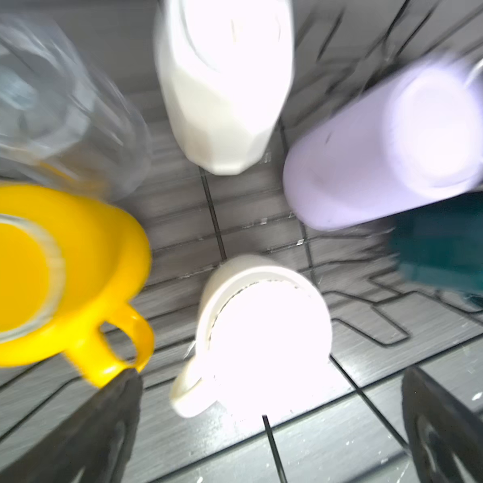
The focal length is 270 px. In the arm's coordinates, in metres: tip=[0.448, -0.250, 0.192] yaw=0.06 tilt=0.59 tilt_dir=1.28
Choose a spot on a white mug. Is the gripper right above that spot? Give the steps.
White mug: pixel (263, 339)
Spot straight below the gripper: (244, 339)
Error right in the image: about 0.011 m
Error up in the image: about -0.002 m
Image right, in the arm's axes = (cos(yaw), sin(yaw)) = (cos(0.06), sin(0.06)) = (0.998, 0.060)
Image up, in the arm's axes = (-sin(yaw), cos(yaw)) = (-0.060, 0.998)
Move = error right * image right + error up * image up = 0.011 * (0.998, 0.060) + (-0.002) * (-0.060, 0.998) = (0.011, -0.001) m
Goal = tip + move = (0.448, -0.250) + (0.011, -0.001) = (0.459, -0.251) m
Distance to move = sqrt(0.011^2 + (-0.001)^2) = 0.011 m
Lined up (within 0.02 m)? 0.011 < 0.02, so yes
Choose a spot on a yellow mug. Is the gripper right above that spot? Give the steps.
Yellow mug: pixel (29, 260)
Spot straight below the gripper: (244, 339)
Error right in the image: about -0.093 m
Error up in the image: about 0.041 m
Image right, in the arm's axes = (cos(yaw), sin(yaw)) = (cos(0.06), sin(0.06)) = (0.998, 0.060)
Image up, in the arm's axes = (-sin(yaw), cos(yaw)) = (-0.060, 0.998)
Move = error right * image right + error up * image up = -0.093 * (0.998, 0.060) + 0.041 * (-0.060, 0.998) = (-0.095, 0.035) m
Goal = tip + move = (0.448, -0.250) + (-0.095, 0.035) = (0.353, -0.215) m
Distance to move = sqrt((-0.095)^2 + 0.035^2) = 0.101 m
Lined up (within 0.02 m)? 0.101 >= 0.02, so no
